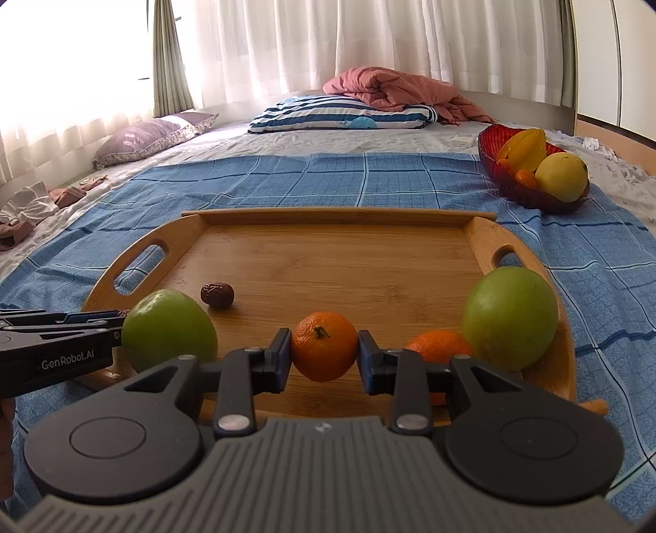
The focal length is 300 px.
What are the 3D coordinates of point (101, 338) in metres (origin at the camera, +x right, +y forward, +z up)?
(-0.112, 0.120, -0.039)

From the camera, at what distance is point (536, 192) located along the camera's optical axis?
0.354m

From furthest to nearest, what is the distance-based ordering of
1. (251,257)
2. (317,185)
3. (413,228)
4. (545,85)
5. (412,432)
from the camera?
(545,85) > (317,185) > (413,228) > (251,257) > (412,432)

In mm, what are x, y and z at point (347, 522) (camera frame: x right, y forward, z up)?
(3, 32, -38)

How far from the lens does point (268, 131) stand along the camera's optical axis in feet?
3.658

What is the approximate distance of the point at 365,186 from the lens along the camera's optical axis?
45.6cm

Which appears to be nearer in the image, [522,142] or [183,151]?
[522,142]

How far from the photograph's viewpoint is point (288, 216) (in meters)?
0.339

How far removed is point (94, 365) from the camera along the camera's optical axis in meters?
0.111

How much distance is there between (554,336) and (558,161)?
34.6 cm

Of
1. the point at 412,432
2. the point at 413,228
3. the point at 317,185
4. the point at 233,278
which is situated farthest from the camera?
the point at 317,185

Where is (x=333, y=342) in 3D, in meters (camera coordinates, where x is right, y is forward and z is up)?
(0.004, 0.122, -0.033)

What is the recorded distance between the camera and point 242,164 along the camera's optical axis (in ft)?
1.957

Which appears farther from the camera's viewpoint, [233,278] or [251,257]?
[251,257]

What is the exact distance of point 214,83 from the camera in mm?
1471

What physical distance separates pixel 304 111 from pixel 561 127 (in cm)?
148.1

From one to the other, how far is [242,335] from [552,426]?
193mm

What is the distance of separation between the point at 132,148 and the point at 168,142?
20.3cm

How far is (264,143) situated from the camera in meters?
0.910

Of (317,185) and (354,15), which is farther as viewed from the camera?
(354,15)

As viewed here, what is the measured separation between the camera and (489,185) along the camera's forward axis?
0.436 m

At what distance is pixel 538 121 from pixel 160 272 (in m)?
1.895

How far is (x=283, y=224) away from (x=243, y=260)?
77 millimetres
